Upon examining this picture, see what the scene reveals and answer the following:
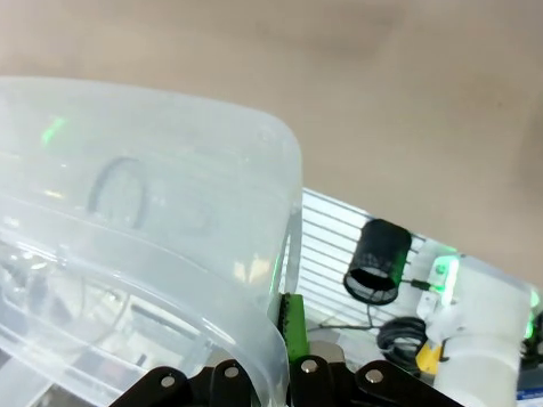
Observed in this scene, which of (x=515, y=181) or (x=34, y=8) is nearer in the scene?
(x=515, y=181)

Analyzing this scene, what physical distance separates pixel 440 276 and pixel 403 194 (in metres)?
0.256

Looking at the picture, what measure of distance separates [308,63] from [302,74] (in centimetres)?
1.2

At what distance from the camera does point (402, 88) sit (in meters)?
0.302

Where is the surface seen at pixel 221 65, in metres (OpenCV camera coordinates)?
(-0.044, -0.124, 0.355)

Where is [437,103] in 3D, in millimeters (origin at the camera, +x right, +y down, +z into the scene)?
(128, -79, 297)

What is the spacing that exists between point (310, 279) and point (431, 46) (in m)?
0.555

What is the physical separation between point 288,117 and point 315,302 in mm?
517

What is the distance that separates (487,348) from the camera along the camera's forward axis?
0.422m

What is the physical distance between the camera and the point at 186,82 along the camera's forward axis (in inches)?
15.14

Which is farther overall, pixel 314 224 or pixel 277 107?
pixel 314 224

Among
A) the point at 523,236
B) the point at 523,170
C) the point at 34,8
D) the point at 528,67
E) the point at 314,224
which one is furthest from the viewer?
the point at 314,224

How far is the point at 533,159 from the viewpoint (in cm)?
28.8

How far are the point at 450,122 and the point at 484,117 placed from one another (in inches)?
1.12

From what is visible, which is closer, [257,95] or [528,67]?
[528,67]

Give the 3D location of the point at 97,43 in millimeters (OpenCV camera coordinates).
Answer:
(-183, -172, 392)

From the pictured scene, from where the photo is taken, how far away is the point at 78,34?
392 mm

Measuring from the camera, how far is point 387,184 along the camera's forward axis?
0.370 metres

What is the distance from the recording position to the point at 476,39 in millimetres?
252

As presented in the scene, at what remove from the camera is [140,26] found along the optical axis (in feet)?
1.171

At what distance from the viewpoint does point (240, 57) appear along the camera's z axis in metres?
0.343

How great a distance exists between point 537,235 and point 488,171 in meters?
0.087

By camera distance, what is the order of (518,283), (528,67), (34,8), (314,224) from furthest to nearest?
(314,224) > (518,283) > (34,8) > (528,67)
